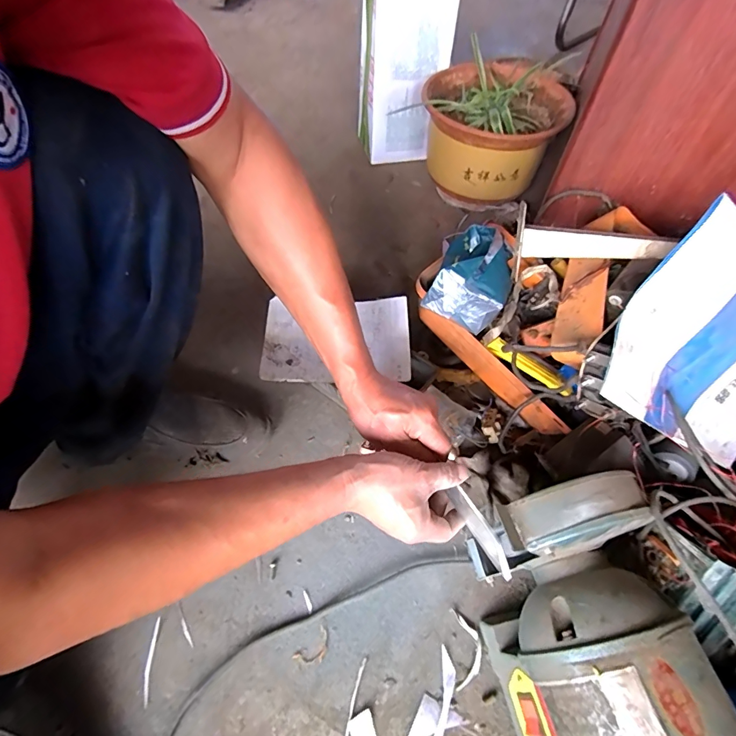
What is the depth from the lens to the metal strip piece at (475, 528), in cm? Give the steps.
Edges: (450, 488), (511, 576)
True size parallel to the image plane ≈ 10.7 cm
Size in the image = sqrt((511 - 450)^2 + (576 - 488)^2) = 107 px
Focal length ≈ 420 px
Depth = focal length * true size / size in the image = 420 * 10.7 / 107 = 42.0 cm
